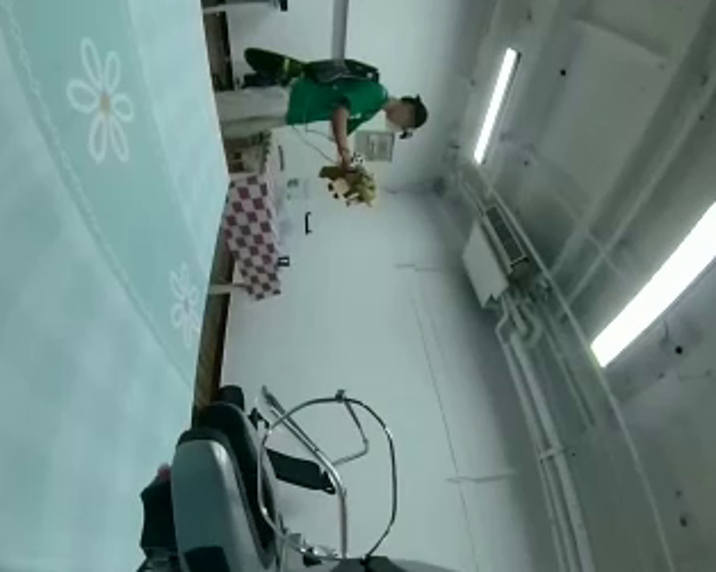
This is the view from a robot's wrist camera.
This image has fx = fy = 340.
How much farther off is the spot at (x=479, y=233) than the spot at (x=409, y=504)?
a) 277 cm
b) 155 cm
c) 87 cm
b
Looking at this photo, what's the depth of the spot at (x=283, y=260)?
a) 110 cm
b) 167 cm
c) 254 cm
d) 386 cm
c
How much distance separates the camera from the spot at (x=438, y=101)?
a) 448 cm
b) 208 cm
a
